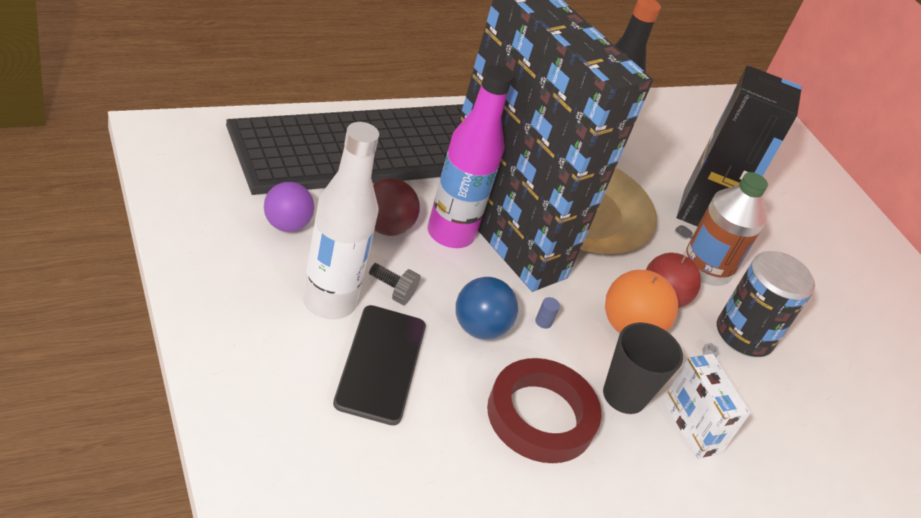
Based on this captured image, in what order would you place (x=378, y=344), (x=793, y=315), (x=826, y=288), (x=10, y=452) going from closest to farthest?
(x=378, y=344), (x=793, y=315), (x=826, y=288), (x=10, y=452)

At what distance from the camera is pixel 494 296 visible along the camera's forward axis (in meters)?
1.048

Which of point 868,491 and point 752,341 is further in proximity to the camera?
point 752,341

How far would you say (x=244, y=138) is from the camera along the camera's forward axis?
1214 mm

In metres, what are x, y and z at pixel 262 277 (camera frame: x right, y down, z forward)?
(-0.215, 0.020, 1.084)

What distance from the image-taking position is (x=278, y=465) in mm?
924

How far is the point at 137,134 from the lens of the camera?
3.941 feet

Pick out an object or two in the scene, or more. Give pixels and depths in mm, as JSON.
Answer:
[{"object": "can", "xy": [765, 303], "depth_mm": 1108}, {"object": "bottle", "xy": [343, 229], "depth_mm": 972}]

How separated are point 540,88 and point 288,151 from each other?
1.120 feet

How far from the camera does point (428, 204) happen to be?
48.42 inches

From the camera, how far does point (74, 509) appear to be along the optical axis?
1.742m

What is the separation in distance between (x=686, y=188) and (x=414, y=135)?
0.375 meters

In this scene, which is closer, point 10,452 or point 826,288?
point 826,288

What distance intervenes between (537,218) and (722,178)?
0.291 meters

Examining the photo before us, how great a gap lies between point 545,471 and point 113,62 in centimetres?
206.4

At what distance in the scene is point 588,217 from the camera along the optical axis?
1.116m

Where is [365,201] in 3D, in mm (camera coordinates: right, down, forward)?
(-92, -55, 965)

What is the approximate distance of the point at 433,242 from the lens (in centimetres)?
118.4
